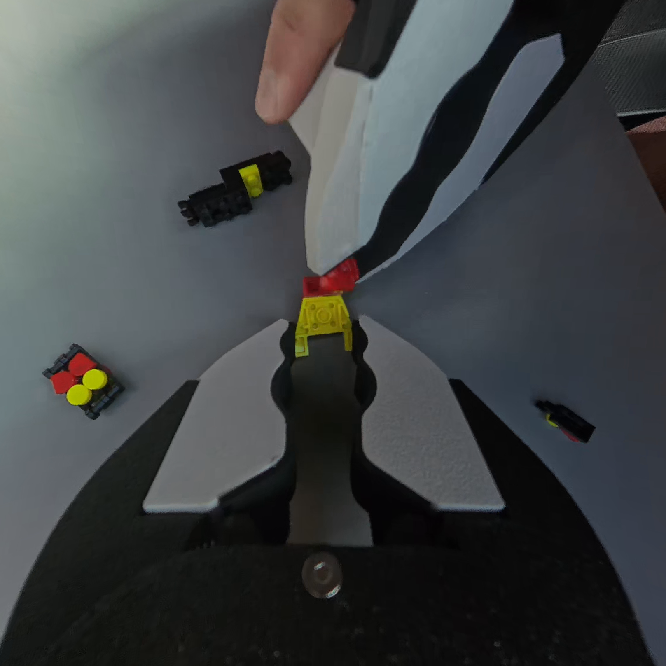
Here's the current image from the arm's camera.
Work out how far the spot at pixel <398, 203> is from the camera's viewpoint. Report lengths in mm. 120
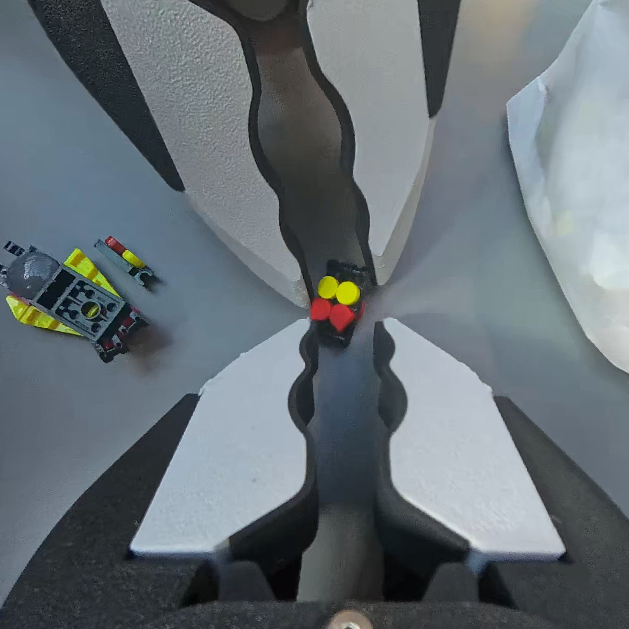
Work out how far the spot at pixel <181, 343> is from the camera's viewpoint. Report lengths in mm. 151
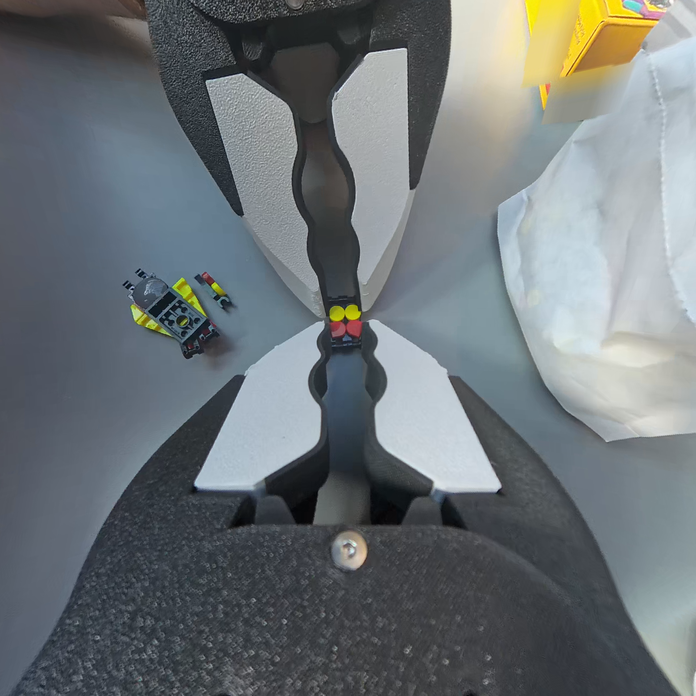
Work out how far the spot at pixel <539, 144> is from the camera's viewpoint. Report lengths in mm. 183
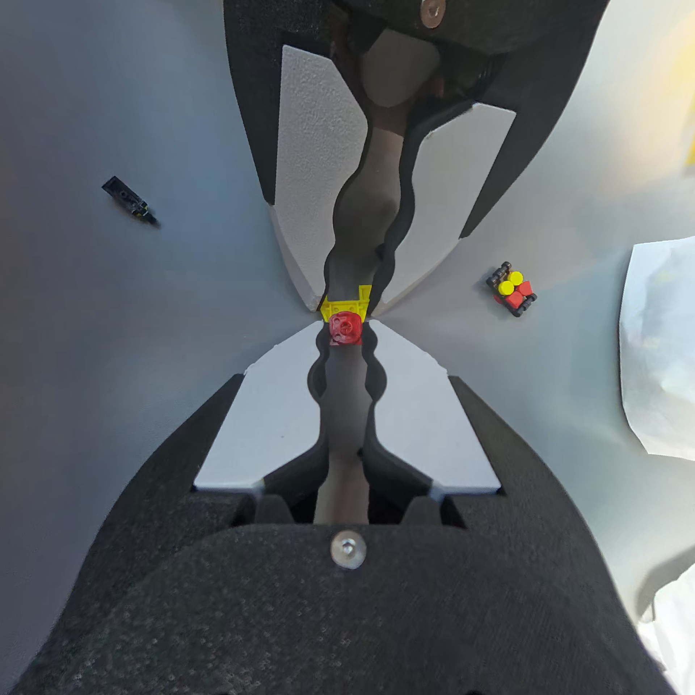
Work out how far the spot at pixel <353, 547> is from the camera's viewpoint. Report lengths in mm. 52
